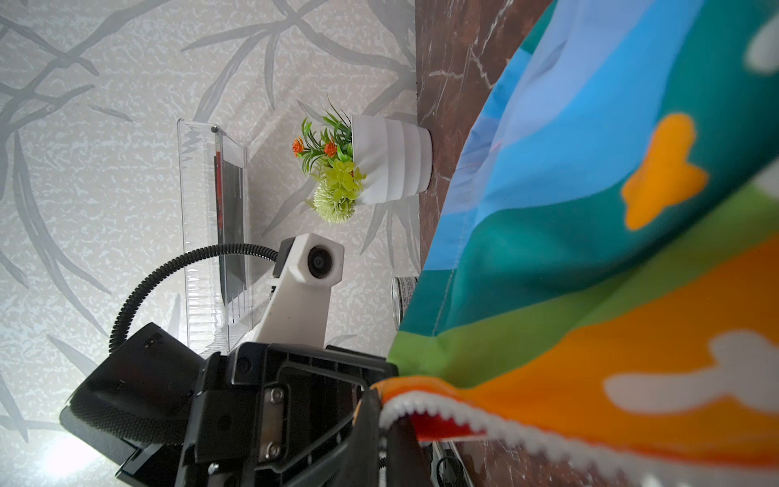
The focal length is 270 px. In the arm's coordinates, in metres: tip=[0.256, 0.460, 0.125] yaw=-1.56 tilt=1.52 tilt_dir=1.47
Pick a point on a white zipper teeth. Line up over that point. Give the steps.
White zipper teeth: at (421, 411)
Spot straight below the gripper: (685, 385)
Offset right in the image ~ 0.014 m, ignoring height (the point only appears left of the landing spot because of the viewpoint)
Offset up in the image ~ 0.012 m, ignoring height (the point only appears below the landing spot because of the viewpoint)
Image right, in the arm's axes = (cos(yaw), sin(yaw)) = (cos(-1.56), sin(-1.56)) = (0.011, -1.000)
Image up, in the arm's axes = (-sin(yaw), cos(yaw)) = (1.000, 0.011)
Move = offset right * image right + offset up * image up = 0.014 * (0.011, -1.000) + 0.012 * (1.000, 0.011) = (0.012, -0.014) m
Goal = tip + move = (0.256, 0.460) + (0.012, -0.014) = (0.268, 0.446) m
Length of the move = sqrt(0.012**2 + (-0.014)**2) = 0.018 m
Lined up already (within 0.02 m)? 0.018 < 0.02, so yes
